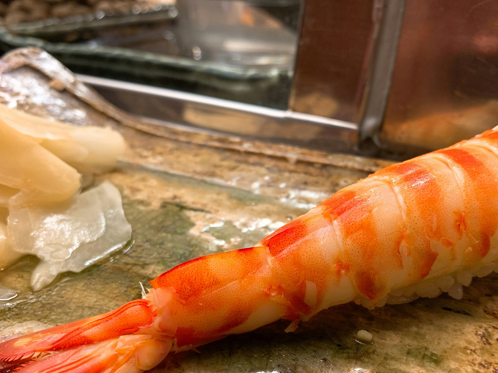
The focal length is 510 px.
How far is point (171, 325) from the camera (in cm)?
7.7
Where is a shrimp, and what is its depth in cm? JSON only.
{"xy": [297, 276], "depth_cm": 7.9}
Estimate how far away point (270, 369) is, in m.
0.080
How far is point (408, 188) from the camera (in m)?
0.083
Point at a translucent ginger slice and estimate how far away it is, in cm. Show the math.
Position in the image: (69, 232)
Edges: (17, 249), (123, 213)
Span in the image = sqrt((123 - 17)**2 + (249 - 213)**2) = 112 px
Real span ~ 2.2 cm
Depth = focal length * real span / span in the image = 510 * 2.2 / 112 = 10.0 cm
